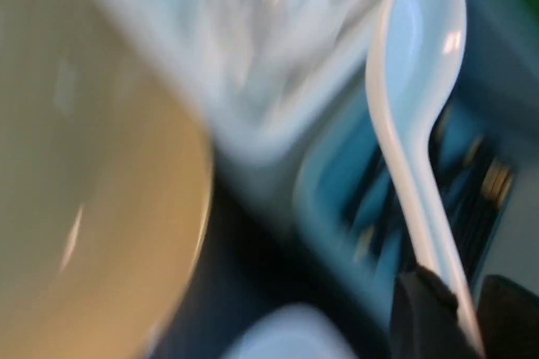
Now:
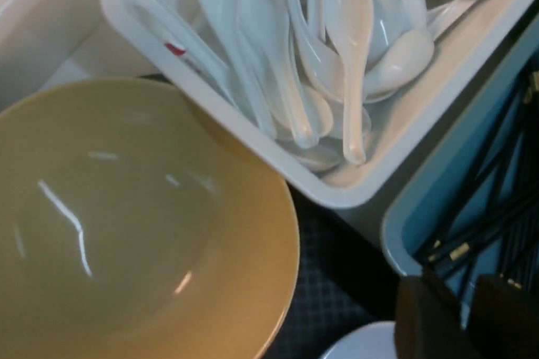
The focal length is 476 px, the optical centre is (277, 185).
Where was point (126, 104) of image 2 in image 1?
out of view
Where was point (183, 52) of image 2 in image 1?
out of view
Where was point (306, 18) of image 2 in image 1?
out of view
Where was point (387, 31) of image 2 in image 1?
out of view
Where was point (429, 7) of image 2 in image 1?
out of view
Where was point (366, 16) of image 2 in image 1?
out of view
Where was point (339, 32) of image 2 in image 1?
out of view
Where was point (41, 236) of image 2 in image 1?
out of view
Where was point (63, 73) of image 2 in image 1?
out of view
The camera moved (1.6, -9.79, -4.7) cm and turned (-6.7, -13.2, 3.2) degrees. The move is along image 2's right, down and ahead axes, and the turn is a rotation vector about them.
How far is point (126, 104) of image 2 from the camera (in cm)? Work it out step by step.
In image 1: out of view, so can't triangulate
Depth ≈ 34.2 cm
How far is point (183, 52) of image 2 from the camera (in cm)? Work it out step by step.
In image 1: out of view, so can't triangulate
Depth ≈ 34.0 cm
